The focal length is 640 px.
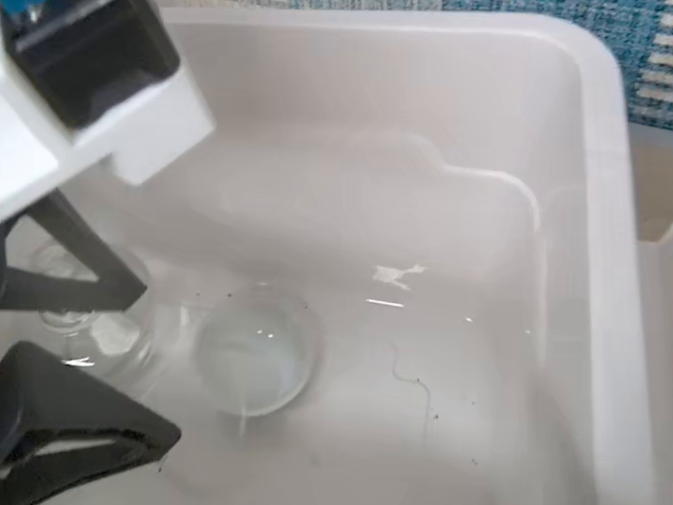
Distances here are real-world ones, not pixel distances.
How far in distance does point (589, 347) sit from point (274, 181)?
0.677ft

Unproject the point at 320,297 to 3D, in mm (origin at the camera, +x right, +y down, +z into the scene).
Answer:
(-12, 24, 388)

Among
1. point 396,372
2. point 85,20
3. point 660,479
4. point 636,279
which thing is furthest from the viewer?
point 396,372

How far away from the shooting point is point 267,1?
0.539 m

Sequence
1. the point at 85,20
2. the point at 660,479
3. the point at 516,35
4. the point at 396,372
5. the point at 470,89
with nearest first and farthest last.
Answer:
the point at 85,20 → the point at 660,479 → the point at 516,35 → the point at 470,89 → the point at 396,372

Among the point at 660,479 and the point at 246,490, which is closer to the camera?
the point at 660,479

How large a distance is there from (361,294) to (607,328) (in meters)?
0.218

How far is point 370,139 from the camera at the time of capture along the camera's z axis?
0.308 metres

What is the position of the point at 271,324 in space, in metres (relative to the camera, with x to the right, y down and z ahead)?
(-0.040, 0.038, 0.380)

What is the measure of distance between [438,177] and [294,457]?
15.1 centimetres

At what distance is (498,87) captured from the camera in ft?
0.872

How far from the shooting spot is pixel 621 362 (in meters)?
0.172

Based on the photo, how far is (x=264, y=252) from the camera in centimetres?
39.6

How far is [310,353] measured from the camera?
1.207 ft

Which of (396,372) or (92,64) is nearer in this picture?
(92,64)

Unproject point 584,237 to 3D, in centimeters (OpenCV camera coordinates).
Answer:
(7.1, -0.5, 19.6)

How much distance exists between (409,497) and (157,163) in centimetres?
23.0

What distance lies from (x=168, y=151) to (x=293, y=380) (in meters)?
0.228

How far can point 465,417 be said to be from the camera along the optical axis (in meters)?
0.343

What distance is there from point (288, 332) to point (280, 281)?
3.4cm

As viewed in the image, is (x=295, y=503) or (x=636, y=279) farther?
(x=295, y=503)

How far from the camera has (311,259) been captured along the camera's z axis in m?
0.391

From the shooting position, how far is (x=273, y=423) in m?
0.348
